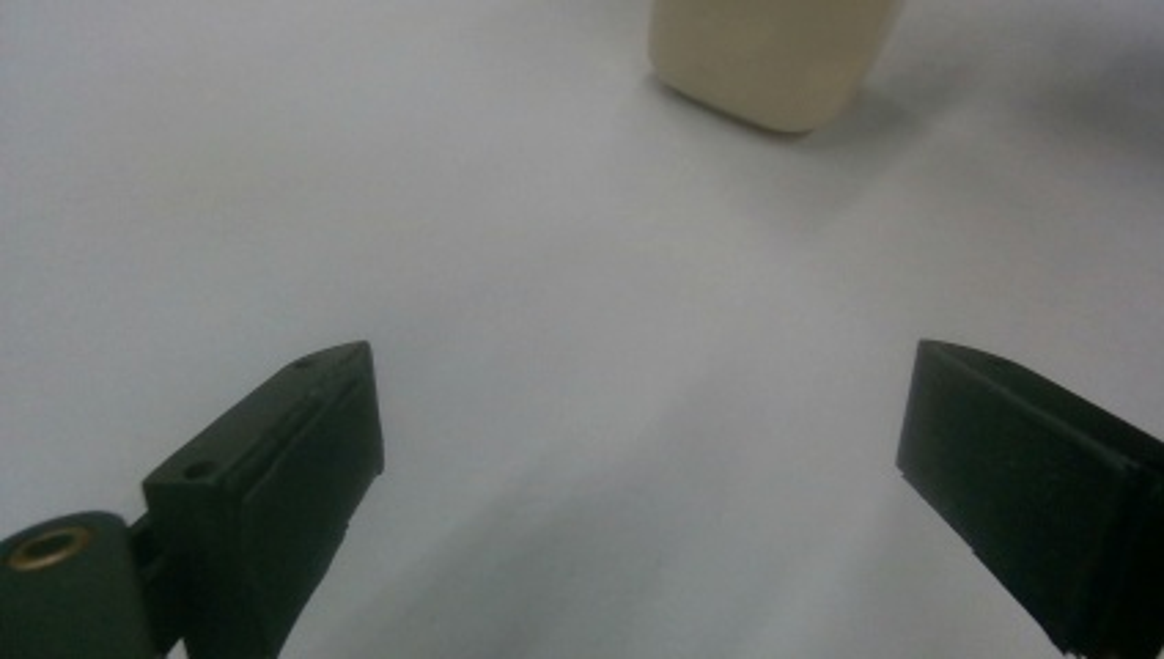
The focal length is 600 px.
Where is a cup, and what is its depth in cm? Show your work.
Location: (770, 64)
Opposite edges: (652, 67), (868, 67)
Span in pixels = 868 - 652 = 216 px
Physical span ≈ 7.8 cm
Distance from the camera = focal length · physical span / span in pixels = 600 · 7.8 / 216 = 21.7 cm
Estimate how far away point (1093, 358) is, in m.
0.17
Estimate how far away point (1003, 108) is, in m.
0.26
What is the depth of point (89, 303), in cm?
16.3
